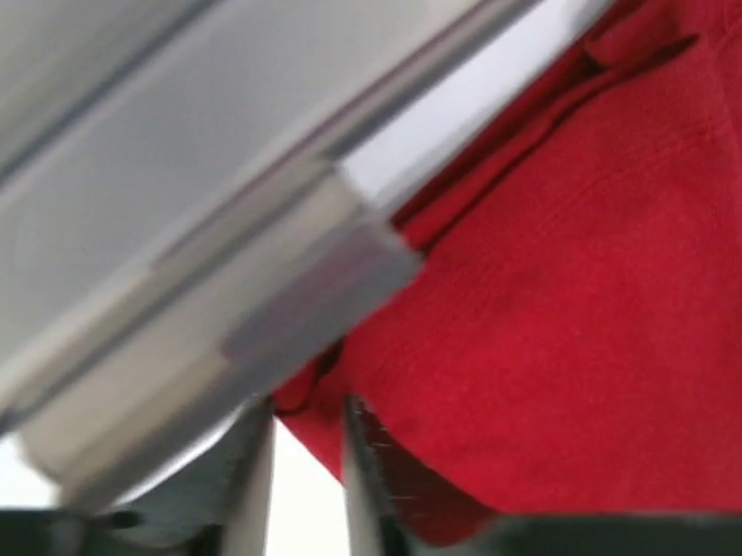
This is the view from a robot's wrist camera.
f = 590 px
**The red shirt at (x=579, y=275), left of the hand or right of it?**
Right

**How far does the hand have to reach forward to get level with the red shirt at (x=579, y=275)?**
4.1 cm

